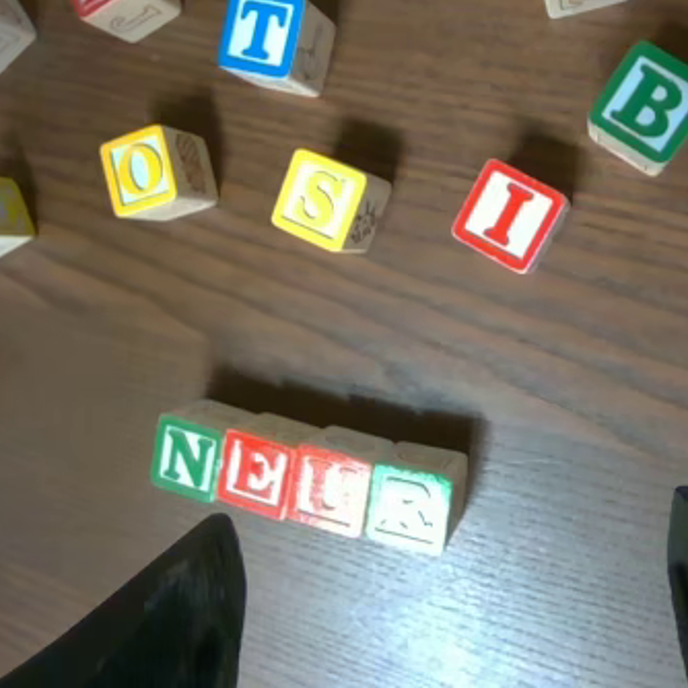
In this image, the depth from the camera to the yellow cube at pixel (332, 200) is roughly 24.0 cm.
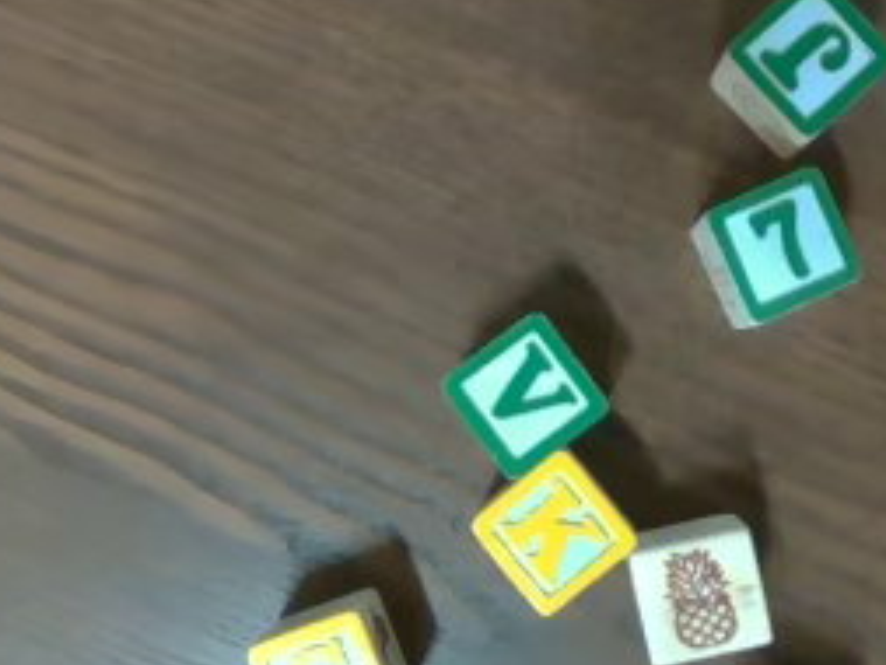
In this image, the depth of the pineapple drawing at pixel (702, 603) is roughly 27.5 cm.
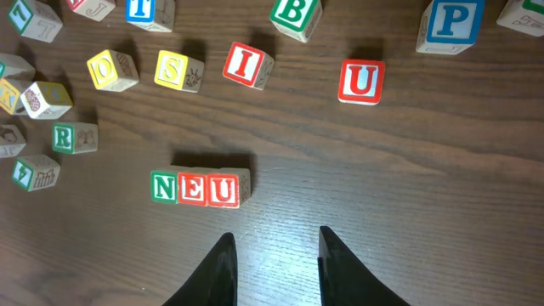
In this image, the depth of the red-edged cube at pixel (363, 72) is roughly 20.1 cm.
